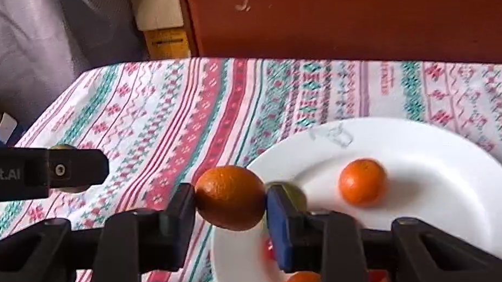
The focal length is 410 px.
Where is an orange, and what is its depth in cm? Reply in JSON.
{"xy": [228, 192], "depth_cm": 14.2}
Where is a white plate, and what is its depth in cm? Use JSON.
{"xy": [444, 180], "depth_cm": 25.4}
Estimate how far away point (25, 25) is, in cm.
55.6
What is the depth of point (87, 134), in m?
0.380
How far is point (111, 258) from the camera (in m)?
0.073
